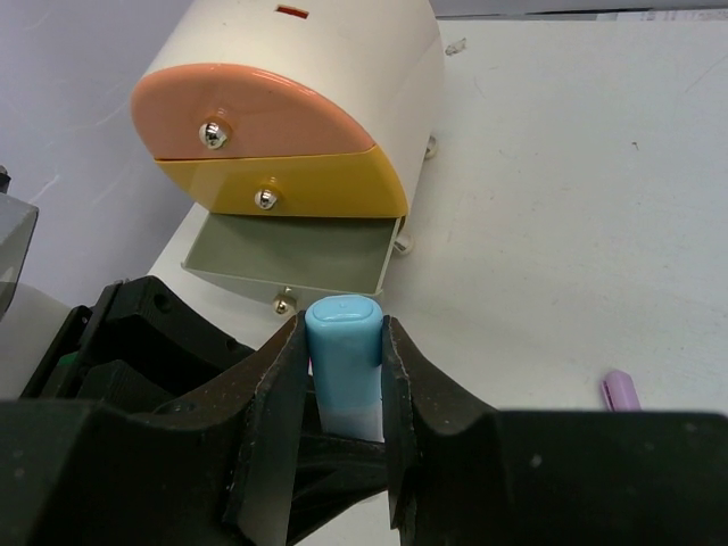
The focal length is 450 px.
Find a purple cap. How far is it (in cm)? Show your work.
Location: (618, 387)
Endpoints: (604, 397), (633, 388)
Apparent size = √((633 − 604)² + (397 − 388)²) = 30 px
True size ≈ 2.1 cm
Depth = focal length × true size ÷ apparent size = 450 × 2.1 ÷ 30 = 31.5 cm
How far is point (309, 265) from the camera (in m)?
0.475
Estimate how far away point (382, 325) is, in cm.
13.6
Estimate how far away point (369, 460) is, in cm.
16.3
